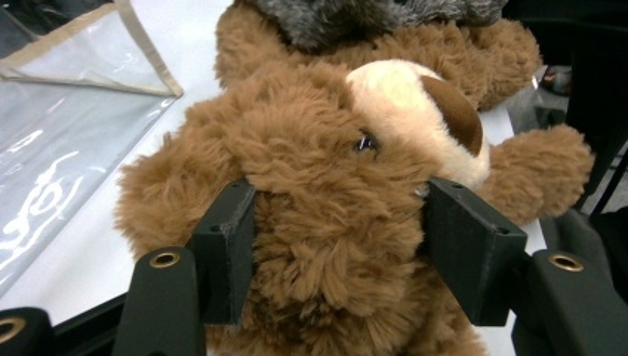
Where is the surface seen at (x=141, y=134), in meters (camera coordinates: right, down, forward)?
(-0.146, -0.037, 0.270)

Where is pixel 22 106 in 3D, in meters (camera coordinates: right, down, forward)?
(-0.274, -0.068, 0.300)

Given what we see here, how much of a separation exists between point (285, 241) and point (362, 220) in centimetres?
2.1

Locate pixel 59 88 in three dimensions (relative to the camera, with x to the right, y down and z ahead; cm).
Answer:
(-25.4, -9.0, 31.8)

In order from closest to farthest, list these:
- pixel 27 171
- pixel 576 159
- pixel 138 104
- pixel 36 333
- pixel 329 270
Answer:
pixel 36 333
pixel 329 270
pixel 576 159
pixel 27 171
pixel 138 104

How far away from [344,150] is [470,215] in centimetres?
3.7

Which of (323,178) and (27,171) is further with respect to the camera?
(27,171)

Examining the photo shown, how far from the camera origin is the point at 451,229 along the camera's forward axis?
0.081m

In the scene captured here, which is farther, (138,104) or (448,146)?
(138,104)

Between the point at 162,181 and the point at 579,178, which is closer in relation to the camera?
the point at 162,181

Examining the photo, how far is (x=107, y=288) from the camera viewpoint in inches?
7.20

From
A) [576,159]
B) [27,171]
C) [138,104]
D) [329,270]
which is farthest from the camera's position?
[138,104]

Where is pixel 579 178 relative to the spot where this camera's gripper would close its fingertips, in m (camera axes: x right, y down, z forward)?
(0.127, -0.007, 0.050)

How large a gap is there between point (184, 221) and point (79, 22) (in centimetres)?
48.4

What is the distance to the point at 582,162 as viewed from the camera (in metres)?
0.163

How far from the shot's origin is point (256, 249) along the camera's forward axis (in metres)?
0.086

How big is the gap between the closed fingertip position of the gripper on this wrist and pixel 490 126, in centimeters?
21.0

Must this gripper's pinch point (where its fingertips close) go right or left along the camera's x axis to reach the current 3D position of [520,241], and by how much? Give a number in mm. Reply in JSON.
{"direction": "right", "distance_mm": 32}

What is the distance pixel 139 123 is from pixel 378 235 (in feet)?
0.867

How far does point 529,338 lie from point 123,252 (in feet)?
0.691

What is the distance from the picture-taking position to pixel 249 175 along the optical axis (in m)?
0.090

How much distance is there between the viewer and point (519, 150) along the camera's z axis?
17.0 centimetres

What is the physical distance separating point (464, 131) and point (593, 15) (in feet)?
1.102

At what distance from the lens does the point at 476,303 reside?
2.76 inches

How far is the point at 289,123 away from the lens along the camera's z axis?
9.4 centimetres

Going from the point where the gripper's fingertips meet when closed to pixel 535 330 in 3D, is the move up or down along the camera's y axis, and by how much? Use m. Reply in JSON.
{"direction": "down", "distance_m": 0.020}

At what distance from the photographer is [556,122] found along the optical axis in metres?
1.182
